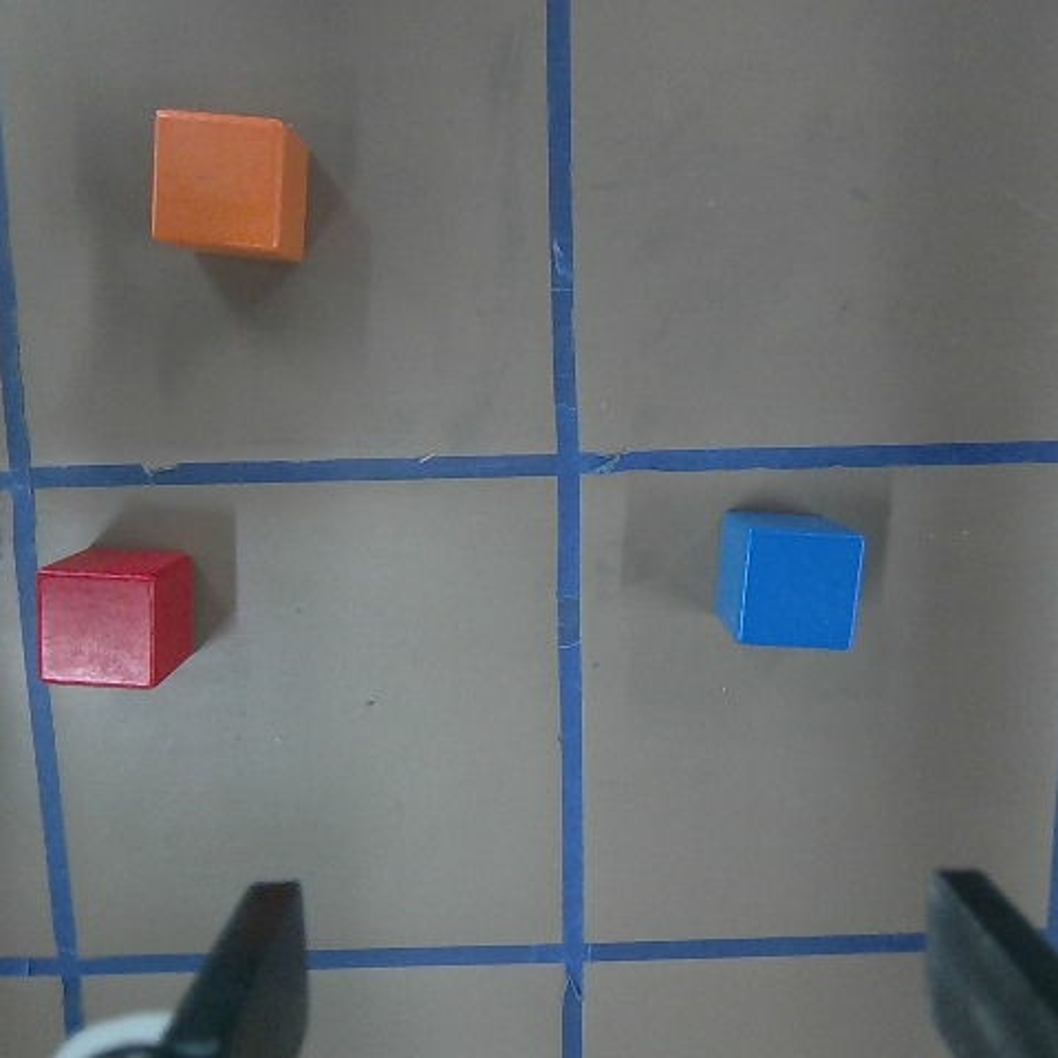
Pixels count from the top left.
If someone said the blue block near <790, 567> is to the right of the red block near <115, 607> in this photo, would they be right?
Yes.
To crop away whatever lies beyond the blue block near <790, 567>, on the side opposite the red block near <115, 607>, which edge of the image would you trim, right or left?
Right.
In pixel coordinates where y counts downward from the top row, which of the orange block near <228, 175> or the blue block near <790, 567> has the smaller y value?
The orange block.
